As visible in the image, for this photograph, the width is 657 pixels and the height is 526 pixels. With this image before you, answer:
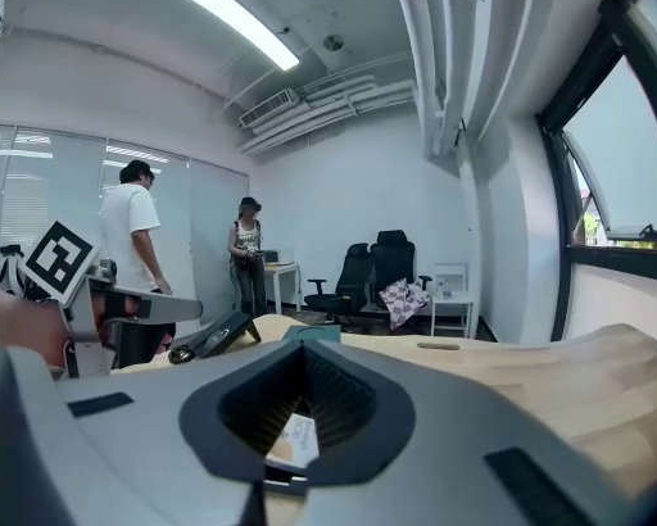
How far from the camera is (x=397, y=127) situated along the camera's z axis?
2183 millimetres

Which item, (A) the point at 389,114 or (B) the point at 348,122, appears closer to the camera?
(A) the point at 389,114

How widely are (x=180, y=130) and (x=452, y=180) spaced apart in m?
3.61

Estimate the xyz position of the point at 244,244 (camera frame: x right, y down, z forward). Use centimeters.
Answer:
(-99.6, -21.3, 215.4)

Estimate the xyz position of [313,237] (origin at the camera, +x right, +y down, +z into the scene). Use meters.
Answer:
(-0.216, -0.370, 2.841)

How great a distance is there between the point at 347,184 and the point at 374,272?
4.156ft

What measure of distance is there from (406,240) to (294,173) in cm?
198.1

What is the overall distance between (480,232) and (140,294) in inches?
85.47

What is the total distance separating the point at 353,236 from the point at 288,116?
1909 mm

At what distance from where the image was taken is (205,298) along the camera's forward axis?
2.42 metres

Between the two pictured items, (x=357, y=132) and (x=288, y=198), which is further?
(x=288, y=198)

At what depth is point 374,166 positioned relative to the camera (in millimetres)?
2379

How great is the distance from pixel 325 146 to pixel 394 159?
42.06 inches

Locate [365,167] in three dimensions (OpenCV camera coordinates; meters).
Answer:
(0.517, -1.280, 2.432)

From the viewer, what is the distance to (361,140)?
7.901ft

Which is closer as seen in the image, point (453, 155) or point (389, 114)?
point (453, 155)

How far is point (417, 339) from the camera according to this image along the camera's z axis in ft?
1.85

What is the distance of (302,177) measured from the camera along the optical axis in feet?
9.29

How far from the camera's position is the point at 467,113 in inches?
48.39

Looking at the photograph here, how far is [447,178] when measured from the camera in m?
2.04

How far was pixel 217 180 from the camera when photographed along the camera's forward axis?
8.192 ft
